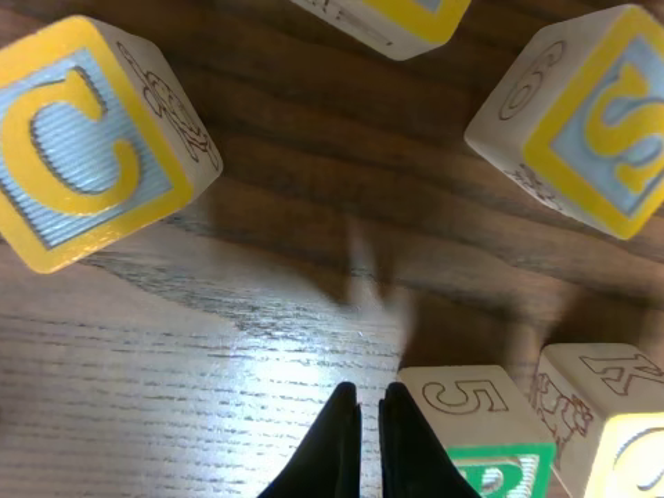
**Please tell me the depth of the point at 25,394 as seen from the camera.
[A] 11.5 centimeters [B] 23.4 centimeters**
[A] 11.5 centimeters

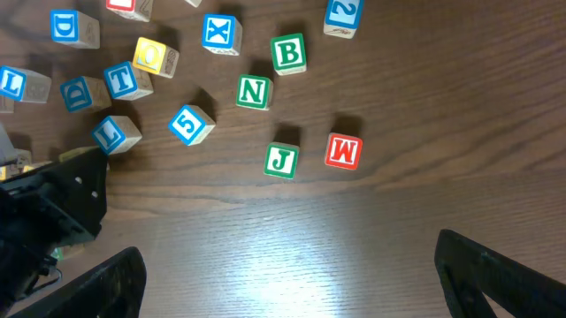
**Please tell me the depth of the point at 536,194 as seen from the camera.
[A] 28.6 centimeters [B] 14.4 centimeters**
[A] 28.6 centimeters

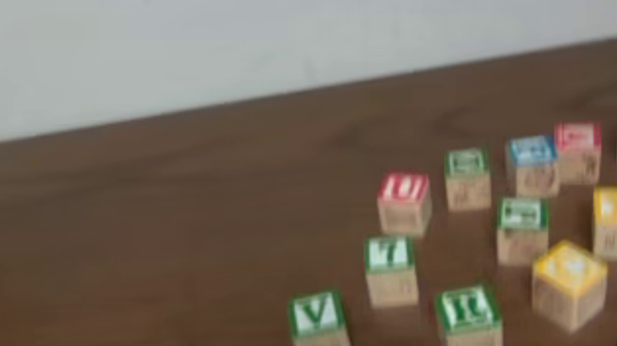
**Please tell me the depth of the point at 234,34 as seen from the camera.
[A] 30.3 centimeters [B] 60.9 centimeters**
[B] 60.9 centimeters

